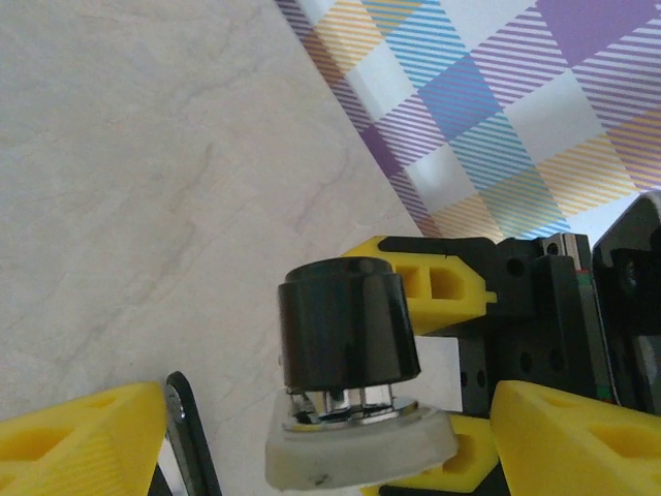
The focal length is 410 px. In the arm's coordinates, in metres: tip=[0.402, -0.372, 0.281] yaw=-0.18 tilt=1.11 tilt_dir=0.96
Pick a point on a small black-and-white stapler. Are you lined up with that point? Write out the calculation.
Small black-and-white stapler: pixel (346, 337)
Spot straight below the gripper: (328, 402)
Gap right in the image ≈ -0.006 m (measured parallel to the ground, though from here the point appears right of the landing spot)
Gap up in the image ≈ 0.011 m
Image right, in the arm's axes = (cos(yaw), sin(yaw)) = (cos(-0.18), sin(-0.18)) = (0.984, -0.179)
Image up, in the arm's axes = (-sin(yaw), cos(yaw)) = (0.179, 0.984)
Move = gap right × image right + gap up × image up = -0.006 × (0.984, -0.179) + 0.011 × (0.179, 0.984) = (-0.004, 0.012) m
Target = tip + move = (0.402, -0.372) + (-0.004, 0.012) = (0.398, -0.360) m
Distance to move = √((-0.004)² + 0.012²) = 0.013 m
Lined up (within 0.02 m)? 0.013 < 0.02, so yes
